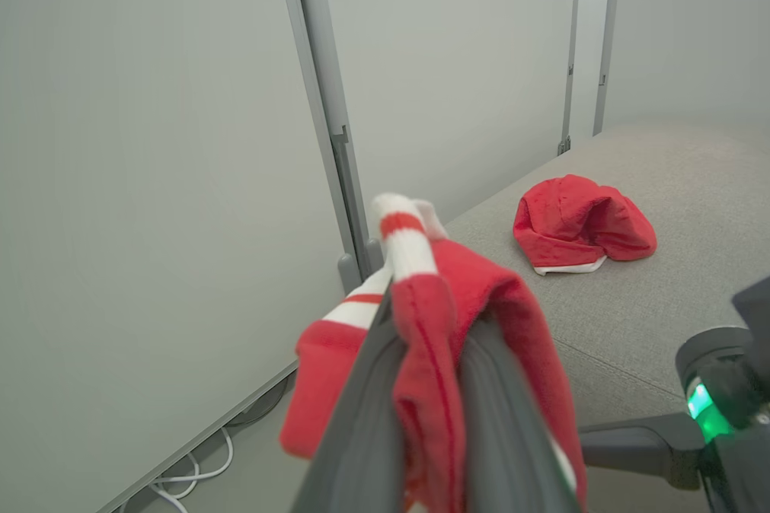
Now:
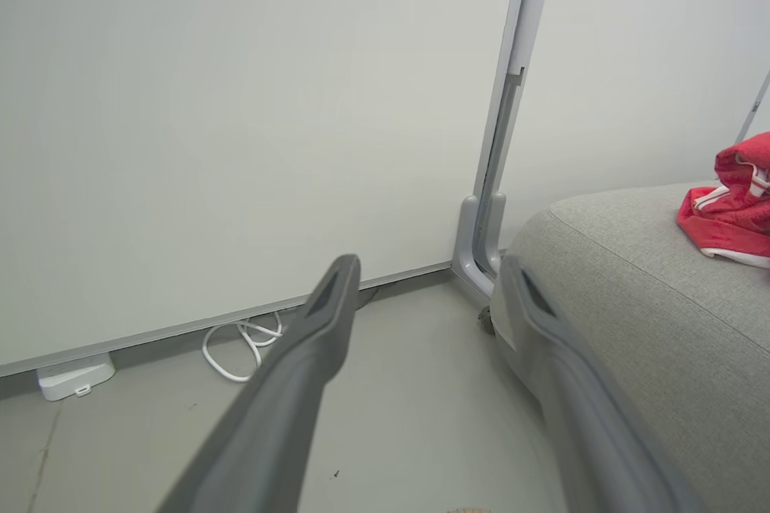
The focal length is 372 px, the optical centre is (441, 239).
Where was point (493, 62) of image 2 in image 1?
[313, 133]
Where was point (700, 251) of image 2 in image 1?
[535, 270]
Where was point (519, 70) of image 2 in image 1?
[341, 129]
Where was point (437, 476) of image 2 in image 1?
out of view
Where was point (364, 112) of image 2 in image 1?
[192, 234]
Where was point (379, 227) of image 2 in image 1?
[261, 327]
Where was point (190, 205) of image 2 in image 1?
[36, 408]
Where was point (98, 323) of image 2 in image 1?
out of view
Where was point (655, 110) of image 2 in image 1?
[486, 109]
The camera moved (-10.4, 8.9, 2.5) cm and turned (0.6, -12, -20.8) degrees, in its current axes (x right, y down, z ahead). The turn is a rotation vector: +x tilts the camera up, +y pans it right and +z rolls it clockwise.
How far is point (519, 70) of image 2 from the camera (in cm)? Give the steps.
In image 1: (341, 129)
Lens distortion: small
Without the rotation = (341, 129) rotated by (-0.6, 12, 20.8) degrees = (463, 122)
Disparity in x = 463 - 519 = -56 px
Pixels from centre = 463 - 441 = 22 px
Depth = (focal length * move right - pixels from centre * move ahead) / disparity = (372 * (-10.4) - 22 * 2.5) / (-56) = (-3868.8 - 55) / (-56) = -3923.8 / (-56) = 70.1 cm
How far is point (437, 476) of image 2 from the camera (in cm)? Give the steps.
In image 1: out of view, so can't triangulate
Depth by eye ~ 51.3 cm
